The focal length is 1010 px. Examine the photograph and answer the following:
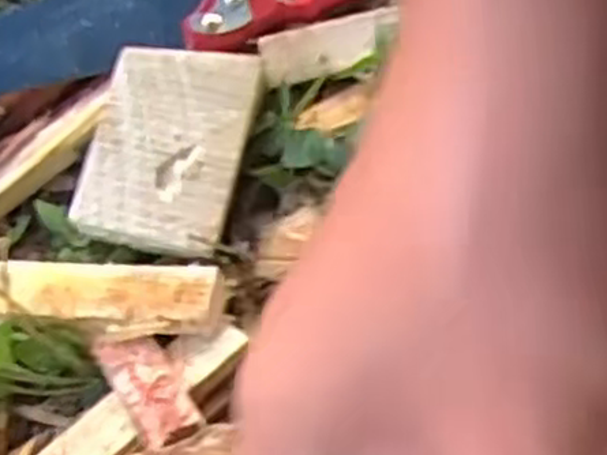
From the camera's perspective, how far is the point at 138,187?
0.63m

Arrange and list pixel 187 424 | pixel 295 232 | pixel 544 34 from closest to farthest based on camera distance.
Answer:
1. pixel 544 34
2. pixel 187 424
3. pixel 295 232

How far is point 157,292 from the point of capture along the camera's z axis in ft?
1.97

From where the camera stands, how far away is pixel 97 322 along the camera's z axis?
1.990 feet

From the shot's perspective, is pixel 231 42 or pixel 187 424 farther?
pixel 231 42

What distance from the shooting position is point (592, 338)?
6.23 inches

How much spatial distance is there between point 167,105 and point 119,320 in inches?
5.52

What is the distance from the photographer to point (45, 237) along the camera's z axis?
0.67 m

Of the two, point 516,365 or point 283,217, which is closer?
point 516,365

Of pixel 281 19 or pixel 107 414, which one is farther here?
pixel 281 19

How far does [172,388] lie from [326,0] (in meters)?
0.29

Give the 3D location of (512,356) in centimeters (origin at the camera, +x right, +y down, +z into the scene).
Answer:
(3.2, 2.0, 15.7)

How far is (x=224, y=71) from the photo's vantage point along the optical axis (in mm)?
649

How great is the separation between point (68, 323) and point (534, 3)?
1.642 feet

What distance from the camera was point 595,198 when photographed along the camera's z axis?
0.515 ft

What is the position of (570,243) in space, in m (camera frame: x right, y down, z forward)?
(0.041, 0.002, 0.157)

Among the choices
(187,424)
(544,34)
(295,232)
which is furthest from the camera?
(295,232)

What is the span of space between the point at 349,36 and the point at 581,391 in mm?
551

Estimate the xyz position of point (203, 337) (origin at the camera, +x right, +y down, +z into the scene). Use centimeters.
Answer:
(-5.8, 6.4, 59.2)

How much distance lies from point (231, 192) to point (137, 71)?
10.0 cm

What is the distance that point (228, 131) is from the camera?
637 millimetres

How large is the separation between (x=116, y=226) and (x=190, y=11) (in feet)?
0.58

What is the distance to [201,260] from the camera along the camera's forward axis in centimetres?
61.9
